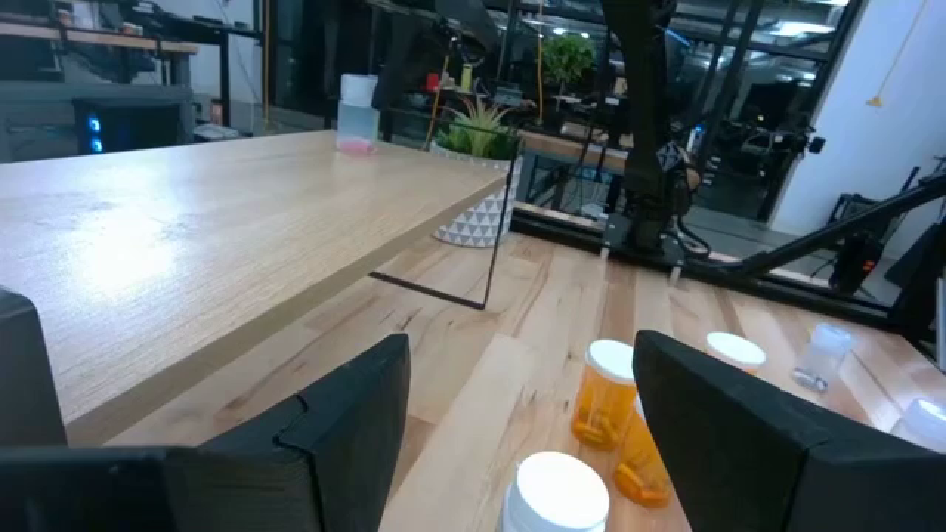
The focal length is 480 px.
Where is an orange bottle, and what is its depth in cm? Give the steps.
Pixel: (609, 390)
Edges: (594, 446), (618, 341)
Span in the image = sqrt((618 - 594)^2 + (446 - 341)^2) = 108 px
Real span ≈ 7.7 cm
Depth = focal length * real span / span in the image = 480 * 7.7 / 108 = 34.2 cm
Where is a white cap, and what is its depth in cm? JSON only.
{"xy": [609, 356], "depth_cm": 33.2}
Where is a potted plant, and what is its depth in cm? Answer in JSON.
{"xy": [478, 141], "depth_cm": 64.1}
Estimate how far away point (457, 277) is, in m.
0.575
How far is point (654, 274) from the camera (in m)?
0.706
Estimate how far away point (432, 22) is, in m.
0.368
